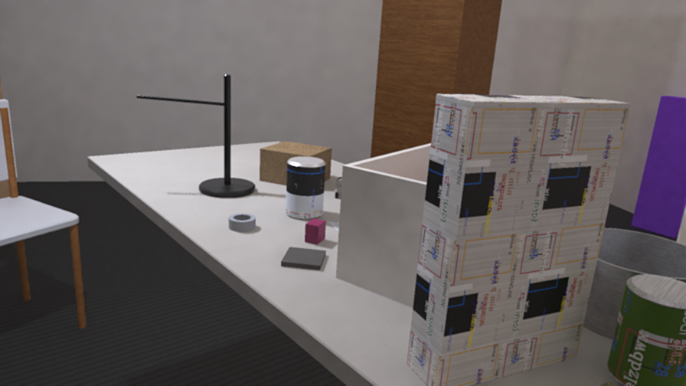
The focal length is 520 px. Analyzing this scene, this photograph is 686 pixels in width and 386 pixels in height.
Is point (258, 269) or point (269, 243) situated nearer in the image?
point (258, 269)

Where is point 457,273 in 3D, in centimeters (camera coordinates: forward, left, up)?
(48.4, -10.7, -7.5)

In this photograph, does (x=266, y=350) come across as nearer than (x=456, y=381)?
No

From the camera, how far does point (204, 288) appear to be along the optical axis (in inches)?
95.40

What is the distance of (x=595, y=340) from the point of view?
0.638 metres

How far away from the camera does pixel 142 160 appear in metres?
1.371

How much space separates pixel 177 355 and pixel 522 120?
1.765 meters

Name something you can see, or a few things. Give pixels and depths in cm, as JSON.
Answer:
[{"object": "block", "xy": [315, 231], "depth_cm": 87.5}, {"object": "tile", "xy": [303, 258], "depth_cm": 80.3}, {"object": "can", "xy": [305, 188], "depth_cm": 97.6}]

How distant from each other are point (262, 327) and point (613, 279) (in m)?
1.699

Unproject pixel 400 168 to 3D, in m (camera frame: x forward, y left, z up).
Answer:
(0.831, -0.093, 0.040)

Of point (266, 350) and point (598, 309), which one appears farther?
point (266, 350)

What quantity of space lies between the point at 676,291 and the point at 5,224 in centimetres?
198.7

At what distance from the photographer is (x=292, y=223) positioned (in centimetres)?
97.6

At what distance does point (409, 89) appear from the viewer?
2300 millimetres

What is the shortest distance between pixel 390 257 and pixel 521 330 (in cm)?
20.4

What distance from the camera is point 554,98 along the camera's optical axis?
20.38 inches

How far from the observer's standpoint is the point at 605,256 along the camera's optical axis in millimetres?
768

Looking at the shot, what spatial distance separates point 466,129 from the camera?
44.8 centimetres
